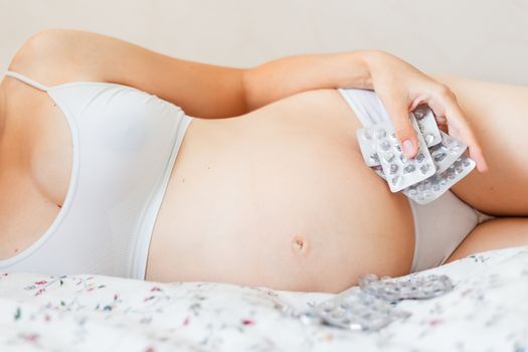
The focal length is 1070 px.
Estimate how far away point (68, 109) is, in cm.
110.6
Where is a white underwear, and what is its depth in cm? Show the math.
Position in the image: (431, 215)
Edges: (357, 91), (454, 249)
Span in the image = √((454 - 357)² + (249 - 91)²) = 185 px
Real span ≈ 20.0 cm
Depth = focal length × real span / span in the image = 1070 × 20.0 / 185 = 115.7 cm
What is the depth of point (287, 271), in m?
1.054
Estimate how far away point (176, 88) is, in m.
1.212
